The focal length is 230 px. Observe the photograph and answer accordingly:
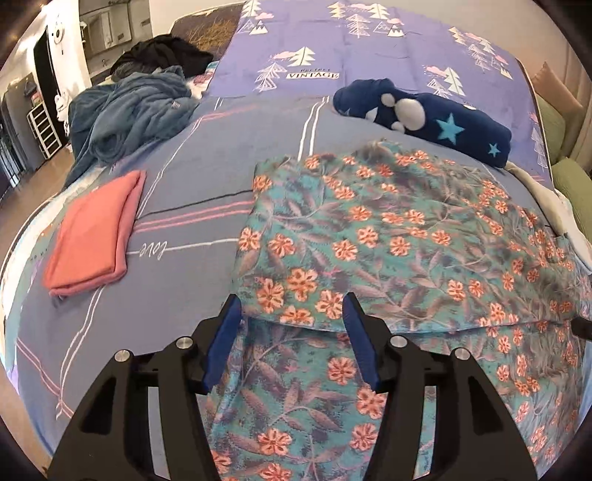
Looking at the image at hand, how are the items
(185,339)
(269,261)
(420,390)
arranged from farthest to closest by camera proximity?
1. (269,261)
2. (185,339)
3. (420,390)

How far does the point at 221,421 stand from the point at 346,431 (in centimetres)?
7.1

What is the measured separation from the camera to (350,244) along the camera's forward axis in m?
0.16

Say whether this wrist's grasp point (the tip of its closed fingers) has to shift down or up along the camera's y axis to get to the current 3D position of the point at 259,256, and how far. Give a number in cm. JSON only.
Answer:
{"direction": "up", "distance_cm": 2.5}

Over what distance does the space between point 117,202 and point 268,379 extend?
15.68 inches

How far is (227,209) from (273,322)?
146 millimetres

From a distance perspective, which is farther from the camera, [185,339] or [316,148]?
[316,148]

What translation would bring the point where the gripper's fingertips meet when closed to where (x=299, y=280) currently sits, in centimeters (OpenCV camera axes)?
(0.4, -1.0, 1.2)

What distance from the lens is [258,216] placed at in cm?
16.4

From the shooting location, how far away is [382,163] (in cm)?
22.3

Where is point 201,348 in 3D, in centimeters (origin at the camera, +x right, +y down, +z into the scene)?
(-3.5, 4.1, 7.4)

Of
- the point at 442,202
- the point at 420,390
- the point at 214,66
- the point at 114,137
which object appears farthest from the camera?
the point at 214,66

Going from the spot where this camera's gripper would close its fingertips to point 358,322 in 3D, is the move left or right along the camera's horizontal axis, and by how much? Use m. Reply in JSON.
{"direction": "right", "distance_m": 0.029}

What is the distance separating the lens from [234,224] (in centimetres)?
21.5

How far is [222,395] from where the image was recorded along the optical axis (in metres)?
0.10

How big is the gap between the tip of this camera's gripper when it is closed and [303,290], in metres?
0.01

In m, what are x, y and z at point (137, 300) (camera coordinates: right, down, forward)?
(-0.174, 0.066, 0.206)

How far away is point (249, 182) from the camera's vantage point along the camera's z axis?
0.25m

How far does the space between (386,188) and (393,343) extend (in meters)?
0.17

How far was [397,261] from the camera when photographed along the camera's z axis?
0.498 ft

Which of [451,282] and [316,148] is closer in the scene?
[451,282]

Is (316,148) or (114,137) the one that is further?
(114,137)

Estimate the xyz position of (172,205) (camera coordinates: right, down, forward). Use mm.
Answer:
(-178, -52, 300)

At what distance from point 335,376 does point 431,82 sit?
0.88 meters

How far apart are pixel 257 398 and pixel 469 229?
22.3cm

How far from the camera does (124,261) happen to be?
0.27 metres

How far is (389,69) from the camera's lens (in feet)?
1.83
